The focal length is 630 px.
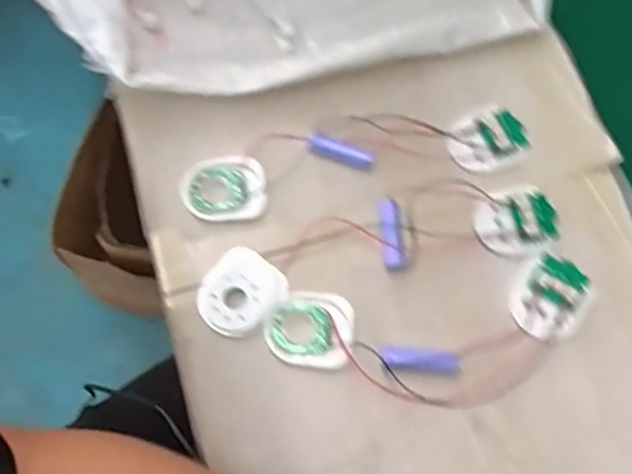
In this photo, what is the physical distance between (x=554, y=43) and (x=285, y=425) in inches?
13.88

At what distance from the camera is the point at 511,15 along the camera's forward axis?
490 mm

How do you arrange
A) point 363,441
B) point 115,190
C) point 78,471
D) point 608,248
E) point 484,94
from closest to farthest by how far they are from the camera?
point 78,471
point 363,441
point 608,248
point 484,94
point 115,190

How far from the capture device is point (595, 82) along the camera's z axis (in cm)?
80.3

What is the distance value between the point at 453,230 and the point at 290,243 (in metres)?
0.114

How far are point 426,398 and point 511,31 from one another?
28.9 centimetres

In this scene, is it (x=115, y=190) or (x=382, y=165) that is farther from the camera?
(x=115, y=190)

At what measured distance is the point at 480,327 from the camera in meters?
0.420

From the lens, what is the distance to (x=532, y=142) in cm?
46.9

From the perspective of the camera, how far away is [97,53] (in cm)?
42.9

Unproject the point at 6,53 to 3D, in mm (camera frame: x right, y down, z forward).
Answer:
(-753, -445, 1528)

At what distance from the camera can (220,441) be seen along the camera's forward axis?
15.36 inches

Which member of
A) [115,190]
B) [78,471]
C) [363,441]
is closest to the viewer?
[78,471]

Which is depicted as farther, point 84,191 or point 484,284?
point 84,191

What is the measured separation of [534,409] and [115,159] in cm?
80.8

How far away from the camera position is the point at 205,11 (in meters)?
0.515

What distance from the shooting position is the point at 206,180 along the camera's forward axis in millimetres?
453

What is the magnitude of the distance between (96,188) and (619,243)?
2.774ft

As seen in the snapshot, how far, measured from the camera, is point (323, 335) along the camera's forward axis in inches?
16.22

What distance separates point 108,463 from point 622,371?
326 millimetres

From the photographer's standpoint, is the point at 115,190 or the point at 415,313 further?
the point at 115,190

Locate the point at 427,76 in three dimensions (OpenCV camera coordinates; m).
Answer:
(0.086, -0.124, 0.482)

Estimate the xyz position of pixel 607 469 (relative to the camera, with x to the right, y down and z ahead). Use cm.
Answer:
(18.6, 14.8, 39.6)
